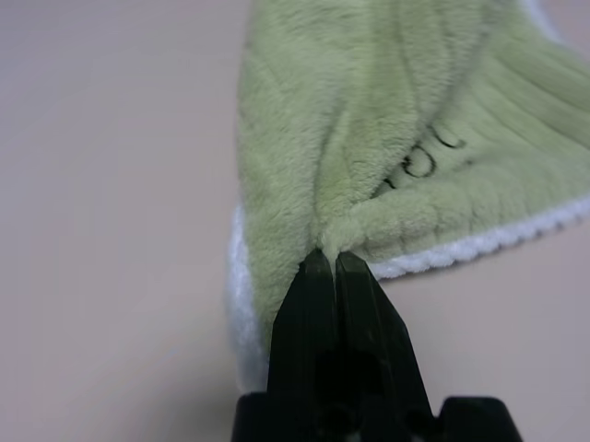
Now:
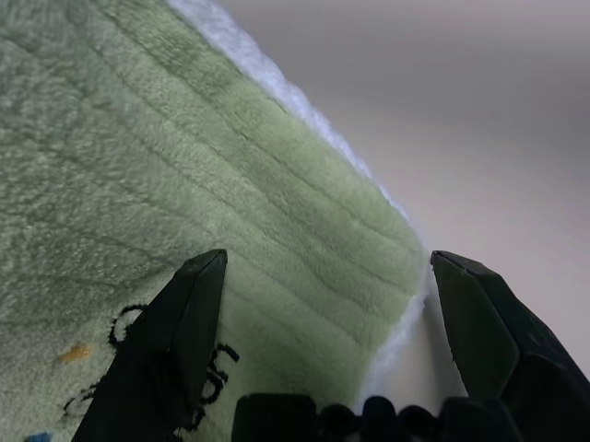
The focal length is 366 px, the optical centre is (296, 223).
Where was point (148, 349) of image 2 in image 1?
on the gripper
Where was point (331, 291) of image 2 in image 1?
out of view
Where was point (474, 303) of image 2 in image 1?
on the gripper
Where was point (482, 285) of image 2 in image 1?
on the gripper
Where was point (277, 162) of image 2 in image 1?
out of view
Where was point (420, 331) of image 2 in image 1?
out of view
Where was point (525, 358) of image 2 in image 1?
on the gripper
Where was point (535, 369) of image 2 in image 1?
on the gripper
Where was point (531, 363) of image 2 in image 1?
on the gripper
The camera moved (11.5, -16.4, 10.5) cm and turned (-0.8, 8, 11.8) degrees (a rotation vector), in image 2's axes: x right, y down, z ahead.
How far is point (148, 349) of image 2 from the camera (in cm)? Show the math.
Same point in image 1: it moves with the camera, so can't triangulate
Depth ≈ 7.1 cm
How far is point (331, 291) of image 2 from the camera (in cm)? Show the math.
Same point in image 1: out of view, so can't triangulate
Depth ≈ 12.5 cm
